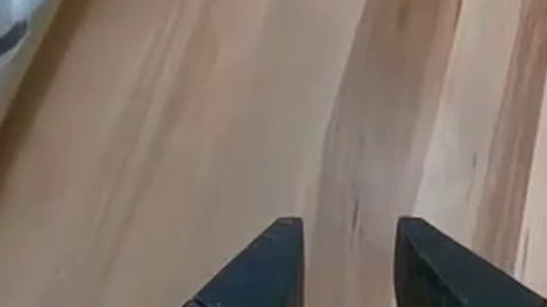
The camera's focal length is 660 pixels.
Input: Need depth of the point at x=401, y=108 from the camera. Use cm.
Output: approximately 28.8 centimetres
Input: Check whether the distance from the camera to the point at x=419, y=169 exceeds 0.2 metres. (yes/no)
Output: yes
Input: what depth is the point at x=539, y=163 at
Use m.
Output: approximately 0.277 metres
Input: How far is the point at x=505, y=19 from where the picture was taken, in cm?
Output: approximately 30.3 centimetres
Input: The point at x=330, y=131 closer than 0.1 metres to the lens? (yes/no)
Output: no
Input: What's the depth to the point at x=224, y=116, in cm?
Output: approximately 28.8 centimetres
